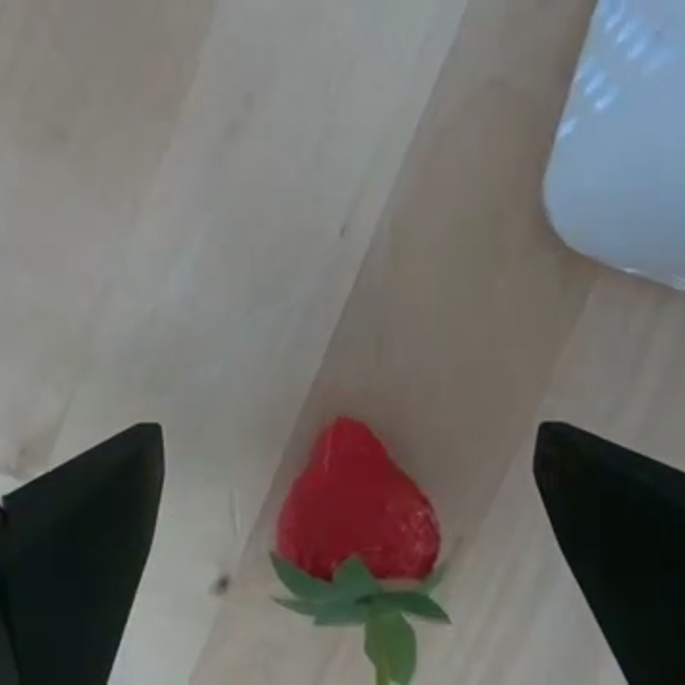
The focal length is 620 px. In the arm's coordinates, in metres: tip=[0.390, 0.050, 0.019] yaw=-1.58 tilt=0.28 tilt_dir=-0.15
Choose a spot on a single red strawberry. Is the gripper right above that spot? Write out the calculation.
Single red strawberry: at (354, 505)
Spot straight below the gripper: (348, 439)
Gap right in the picture ≈ 0.000 m
Gap up in the picture ≈ -0.011 m
Picture right, in the arm's axes = (cos(yaw), sin(yaw)) = (cos(-1.58), sin(-1.58)) = (-0.009, -1.000)
Picture up, in the arm's axes = (-sin(yaw), cos(yaw)) = (1.000, -0.009)
Move = gap right × picture right + gap up × picture up = 0.000 × (-0.009, -1.000) + (-0.011) × (1.000, -0.009) = (-0.011, 0.000) m
New position = tip + move = (0.390, 0.050) + (-0.011, 0.000) = (0.379, 0.050) m
Length of the move = √((-0.011)² + 0.000²) = 0.011 m
Lined up (within 0.02 m)? 0.011 < 0.02, so yes
